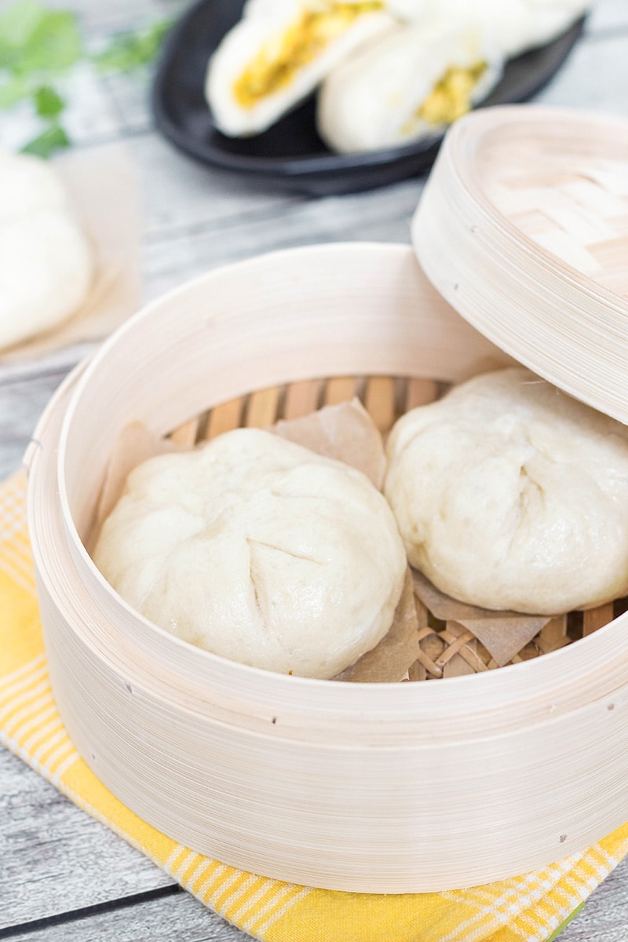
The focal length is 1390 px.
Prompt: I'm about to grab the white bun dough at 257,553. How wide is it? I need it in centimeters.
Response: It measures about 8.6 cm.

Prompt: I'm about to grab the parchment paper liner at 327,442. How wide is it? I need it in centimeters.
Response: It measures about 9.9 cm.

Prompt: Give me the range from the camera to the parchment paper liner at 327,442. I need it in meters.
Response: 0.457 m, roughly.

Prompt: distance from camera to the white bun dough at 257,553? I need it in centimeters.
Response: It's 39.4 cm away.

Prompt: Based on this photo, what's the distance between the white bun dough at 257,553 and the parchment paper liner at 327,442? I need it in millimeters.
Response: Somewhere around 74 mm.

